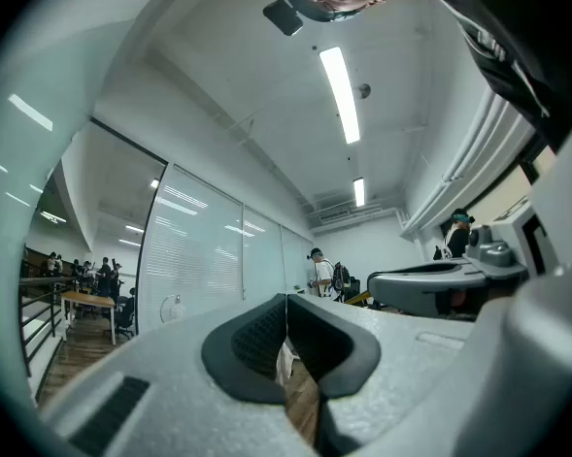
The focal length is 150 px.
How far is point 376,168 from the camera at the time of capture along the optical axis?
276.0cm

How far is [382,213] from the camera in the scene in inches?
148.50

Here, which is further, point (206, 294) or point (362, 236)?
point (362, 236)

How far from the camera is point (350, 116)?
1.340m

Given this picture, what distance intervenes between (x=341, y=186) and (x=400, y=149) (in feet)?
5.208

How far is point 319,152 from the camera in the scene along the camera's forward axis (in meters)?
2.479

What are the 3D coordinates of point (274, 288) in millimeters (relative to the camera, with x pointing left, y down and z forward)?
(185, 962, 2242)

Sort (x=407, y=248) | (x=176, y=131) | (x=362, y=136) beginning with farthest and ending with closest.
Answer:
(x=407, y=248) → (x=362, y=136) → (x=176, y=131)

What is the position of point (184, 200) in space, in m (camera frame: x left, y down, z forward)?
(1.011, -0.275, 1.270)

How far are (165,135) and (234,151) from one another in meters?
1.113

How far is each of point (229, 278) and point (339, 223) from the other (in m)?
3.526

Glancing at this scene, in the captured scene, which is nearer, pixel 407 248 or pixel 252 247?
pixel 252 247

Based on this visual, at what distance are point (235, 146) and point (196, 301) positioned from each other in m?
2.226

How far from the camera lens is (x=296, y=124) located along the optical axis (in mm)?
1945

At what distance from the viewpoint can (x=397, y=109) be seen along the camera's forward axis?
58.25 inches

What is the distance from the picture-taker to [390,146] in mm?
2192

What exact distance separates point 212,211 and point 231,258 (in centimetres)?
60.3

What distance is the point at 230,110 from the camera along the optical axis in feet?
5.162

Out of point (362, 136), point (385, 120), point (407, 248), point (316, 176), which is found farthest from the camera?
point (407, 248)

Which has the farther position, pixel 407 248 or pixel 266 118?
pixel 407 248

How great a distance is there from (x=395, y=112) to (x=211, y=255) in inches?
125.18

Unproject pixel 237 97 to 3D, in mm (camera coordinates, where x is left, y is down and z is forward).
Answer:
(637, -1713, 1471)

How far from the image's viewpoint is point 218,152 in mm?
1755
